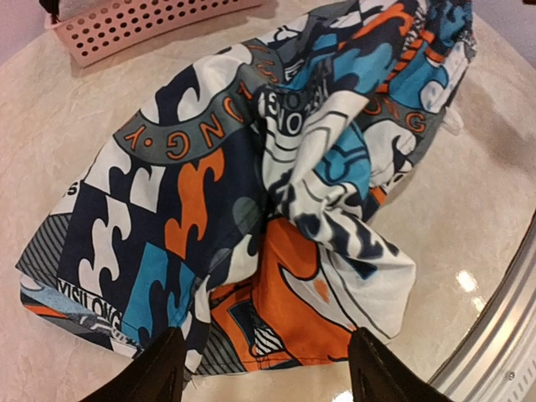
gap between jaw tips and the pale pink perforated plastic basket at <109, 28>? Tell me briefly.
0.360m.
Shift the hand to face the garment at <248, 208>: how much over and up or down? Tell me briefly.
That's 0.011m to the left and 0.010m up.
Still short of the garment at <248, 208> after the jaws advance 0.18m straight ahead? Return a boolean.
False
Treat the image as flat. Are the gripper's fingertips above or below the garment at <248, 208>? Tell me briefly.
In the image, the gripper's fingertips are below the garment at <248, 208>.
